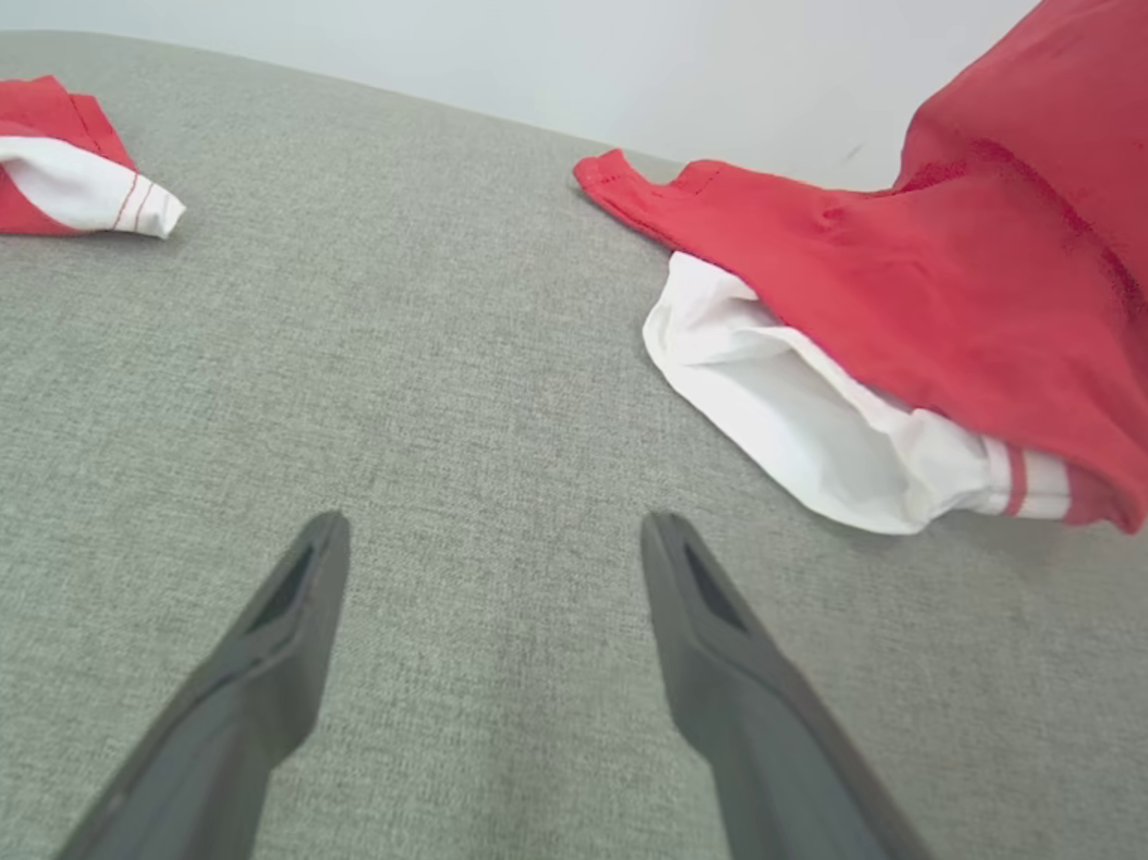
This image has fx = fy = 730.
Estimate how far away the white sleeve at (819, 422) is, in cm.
22.4
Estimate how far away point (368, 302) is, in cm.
23.7
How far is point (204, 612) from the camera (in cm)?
16.2
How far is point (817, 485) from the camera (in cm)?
21.2
